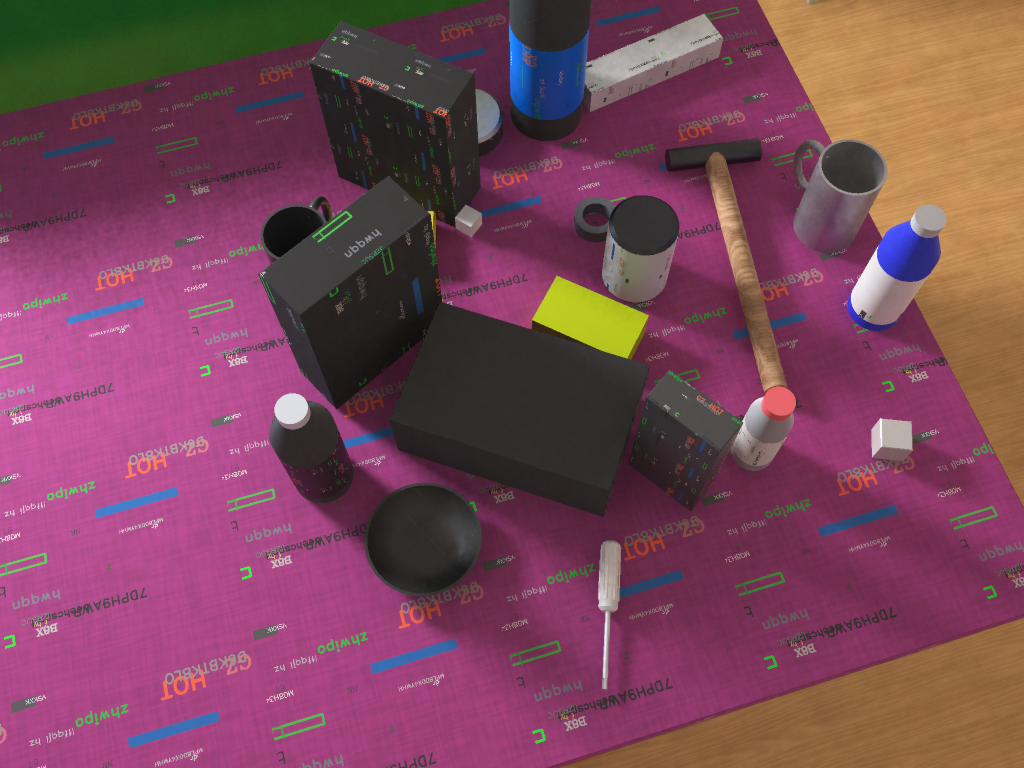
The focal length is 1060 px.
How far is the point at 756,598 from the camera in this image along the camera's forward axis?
1058 mm

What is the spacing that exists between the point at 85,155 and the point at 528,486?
684 mm

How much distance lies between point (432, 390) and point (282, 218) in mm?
259

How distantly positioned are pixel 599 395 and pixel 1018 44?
2.001 meters

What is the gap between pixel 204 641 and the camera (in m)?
1.043

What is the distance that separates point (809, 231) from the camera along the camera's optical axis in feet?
3.949

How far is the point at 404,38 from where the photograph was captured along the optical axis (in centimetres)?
135.8

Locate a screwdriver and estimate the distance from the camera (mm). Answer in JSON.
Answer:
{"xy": [608, 593], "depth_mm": 1041}

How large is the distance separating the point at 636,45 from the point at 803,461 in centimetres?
55.4

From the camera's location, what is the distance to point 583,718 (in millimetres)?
1011

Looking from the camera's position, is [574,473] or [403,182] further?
[403,182]

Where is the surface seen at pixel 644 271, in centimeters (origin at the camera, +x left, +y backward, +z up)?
(-14.1, -113.0, 12.0)

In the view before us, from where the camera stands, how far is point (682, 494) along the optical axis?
1075 millimetres

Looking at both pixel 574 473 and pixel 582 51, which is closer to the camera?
pixel 574 473

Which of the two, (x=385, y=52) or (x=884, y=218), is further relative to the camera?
(x=884, y=218)

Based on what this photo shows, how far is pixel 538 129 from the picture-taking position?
127.2cm

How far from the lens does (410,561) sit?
107.1 cm

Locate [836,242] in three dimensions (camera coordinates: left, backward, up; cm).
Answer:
(-36.7, -120.2, 16.0)
